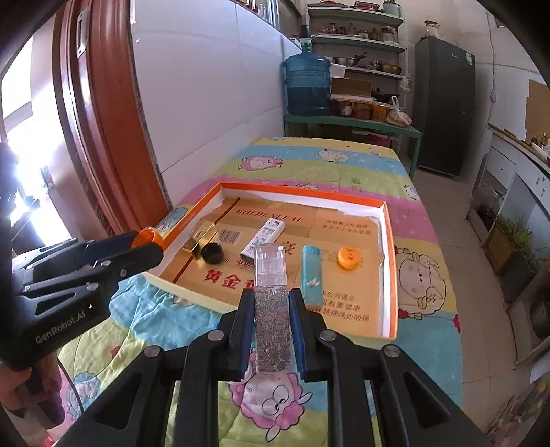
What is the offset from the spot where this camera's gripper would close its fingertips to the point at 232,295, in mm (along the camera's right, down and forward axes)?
(-49, 27, 108)

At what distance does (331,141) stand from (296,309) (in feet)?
2.333

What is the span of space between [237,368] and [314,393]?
0.436 feet

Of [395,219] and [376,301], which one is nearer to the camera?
[376,301]

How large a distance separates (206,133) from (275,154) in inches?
8.22

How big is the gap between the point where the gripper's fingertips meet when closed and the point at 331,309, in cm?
11.1

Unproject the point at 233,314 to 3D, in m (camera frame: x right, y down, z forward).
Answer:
(-0.020, 0.036, 0.097)

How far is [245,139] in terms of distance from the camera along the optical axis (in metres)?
0.676

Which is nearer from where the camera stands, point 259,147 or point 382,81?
point 259,147

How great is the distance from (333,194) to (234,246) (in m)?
0.177

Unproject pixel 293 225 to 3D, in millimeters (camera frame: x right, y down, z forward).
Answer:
(31, -22, 318)

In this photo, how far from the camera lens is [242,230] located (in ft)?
1.028

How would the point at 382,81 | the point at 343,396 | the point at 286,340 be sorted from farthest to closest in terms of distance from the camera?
the point at 382,81, the point at 286,340, the point at 343,396

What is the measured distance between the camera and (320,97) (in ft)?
3.239

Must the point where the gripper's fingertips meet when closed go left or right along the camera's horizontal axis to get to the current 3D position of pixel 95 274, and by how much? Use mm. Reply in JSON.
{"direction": "left", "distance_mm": 100}

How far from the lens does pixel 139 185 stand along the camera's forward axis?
1.038 feet

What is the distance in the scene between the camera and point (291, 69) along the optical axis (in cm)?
89.0

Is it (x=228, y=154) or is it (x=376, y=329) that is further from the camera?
(x=228, y=154)

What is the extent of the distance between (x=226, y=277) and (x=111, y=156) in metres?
0.272

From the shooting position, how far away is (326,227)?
0.311 meters

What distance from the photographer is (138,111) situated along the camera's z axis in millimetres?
259

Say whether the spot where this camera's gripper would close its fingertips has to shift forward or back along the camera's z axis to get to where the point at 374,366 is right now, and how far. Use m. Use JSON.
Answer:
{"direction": "back", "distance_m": 0.065}

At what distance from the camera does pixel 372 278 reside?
0.236 m

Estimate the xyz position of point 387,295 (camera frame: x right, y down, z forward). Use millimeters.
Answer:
(127, 62, 205)

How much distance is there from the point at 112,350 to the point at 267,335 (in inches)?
8.79

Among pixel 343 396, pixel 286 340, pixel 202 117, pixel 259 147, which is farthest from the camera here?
pixel 259 147

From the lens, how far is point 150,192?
0.343 metres
